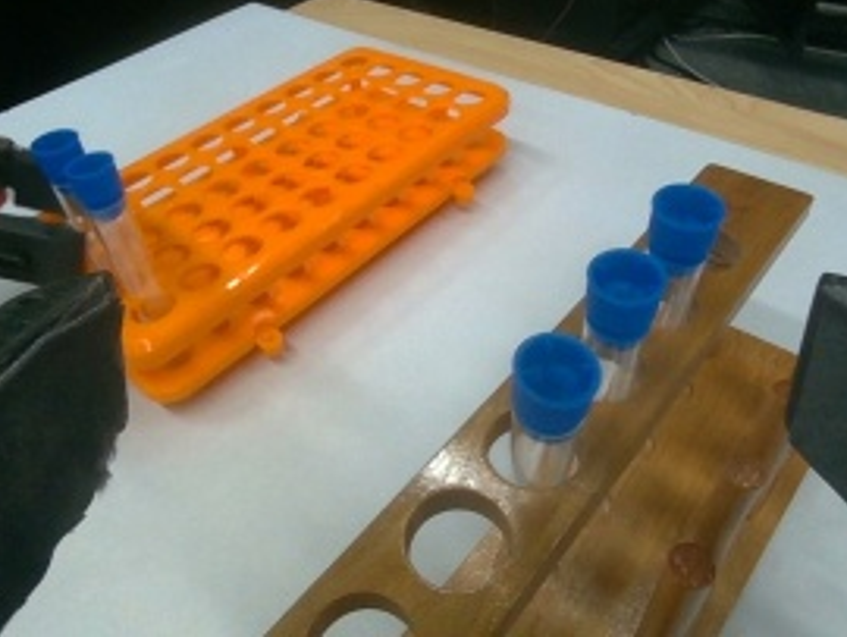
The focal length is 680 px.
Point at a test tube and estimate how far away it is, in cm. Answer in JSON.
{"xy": [553, 381], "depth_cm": 13.1}
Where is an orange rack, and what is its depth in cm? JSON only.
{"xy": [287, 189], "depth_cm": 33.5}
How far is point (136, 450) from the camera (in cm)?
27.6
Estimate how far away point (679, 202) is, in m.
0.163
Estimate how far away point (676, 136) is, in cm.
40.6
